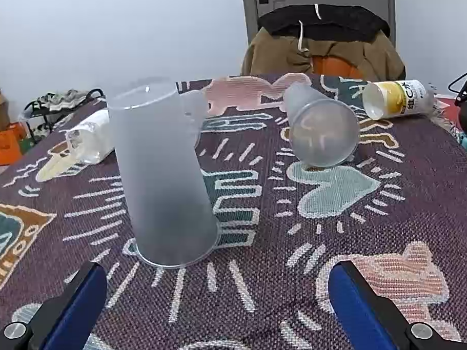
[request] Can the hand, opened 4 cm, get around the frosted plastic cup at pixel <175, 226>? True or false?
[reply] False
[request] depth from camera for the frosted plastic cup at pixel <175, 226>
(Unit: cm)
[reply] About 26.1 cm
